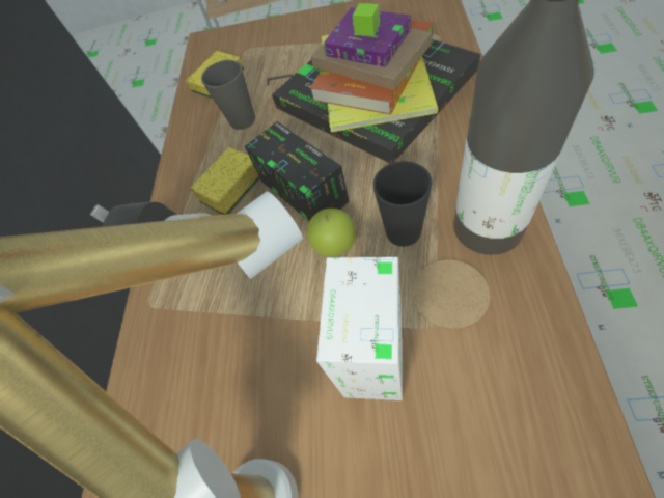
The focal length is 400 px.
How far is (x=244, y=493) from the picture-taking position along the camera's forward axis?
12.36 inches

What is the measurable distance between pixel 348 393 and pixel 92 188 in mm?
786

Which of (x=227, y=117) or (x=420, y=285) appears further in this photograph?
(x=227, y=117)

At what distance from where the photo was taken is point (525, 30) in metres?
0.292

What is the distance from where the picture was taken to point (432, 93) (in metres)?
0.610

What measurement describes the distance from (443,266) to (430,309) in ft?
0.201

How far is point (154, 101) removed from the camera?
2.162 m

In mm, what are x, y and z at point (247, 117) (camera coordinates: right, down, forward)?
(-144, -223, 688)

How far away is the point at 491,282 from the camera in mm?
488

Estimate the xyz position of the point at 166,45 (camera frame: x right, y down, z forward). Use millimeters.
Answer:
(-993, -1224, 2426)

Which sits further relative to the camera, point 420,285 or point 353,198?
point 353,198

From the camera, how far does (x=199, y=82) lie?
749 millimetres

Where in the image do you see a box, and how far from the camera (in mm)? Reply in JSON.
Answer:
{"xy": [298, 171], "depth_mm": 526}

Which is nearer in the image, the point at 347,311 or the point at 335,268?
the point at 347,311

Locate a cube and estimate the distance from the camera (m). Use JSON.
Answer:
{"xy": [366, 20], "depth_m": 0.577}

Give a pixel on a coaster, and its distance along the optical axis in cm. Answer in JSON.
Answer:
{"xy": [450, 295], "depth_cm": 48.5}

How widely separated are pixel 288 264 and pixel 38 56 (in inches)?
27.72

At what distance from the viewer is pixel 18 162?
0.722 meters

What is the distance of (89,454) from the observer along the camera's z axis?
211mm

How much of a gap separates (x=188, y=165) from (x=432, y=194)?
1.328 ft
